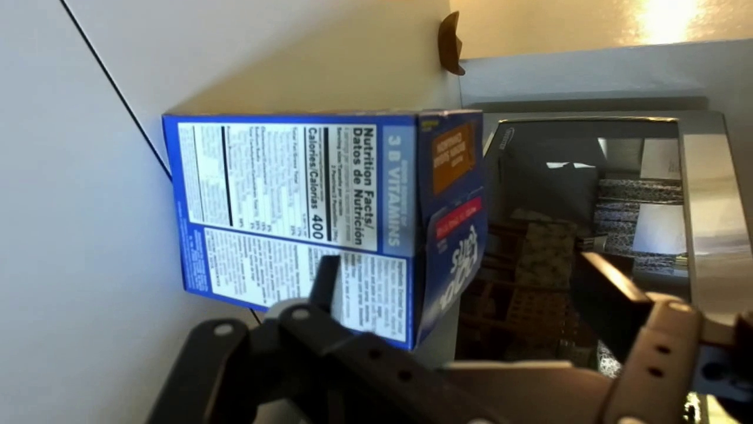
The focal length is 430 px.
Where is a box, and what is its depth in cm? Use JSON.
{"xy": [354, 186], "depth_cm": 16.5}
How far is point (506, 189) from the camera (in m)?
0.454
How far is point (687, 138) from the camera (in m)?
0.428
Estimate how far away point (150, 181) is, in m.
0.212
